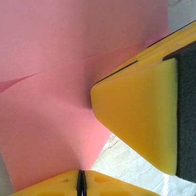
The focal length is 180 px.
The paper at pixel 50,91 sits 4.9 cm from the gripper's fingertips.
